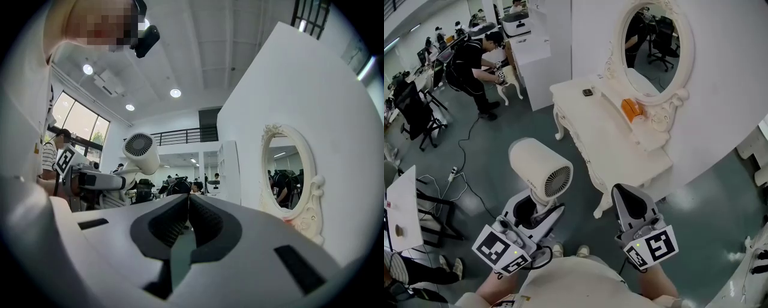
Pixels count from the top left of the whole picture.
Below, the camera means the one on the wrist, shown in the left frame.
1. What distance is the dryer at 141,151 from the camera at? Use a full sentence.
The dryer at 141,151 sits 0.16 meters from the camera.
2. What distance is point 112,147 from the camera at? Use a full sentence.
Point 112,147 sits 4.67 meters from the camera.
3. What distance is point 142,85 from the camera at? Use a full sentence.
Point 142,85 sits 3.72 meters from the camera.
4. What distance is point 109,115 from the camera at? Use a full sentence.
Point 109,115 sits 4.43 meters from the camera.
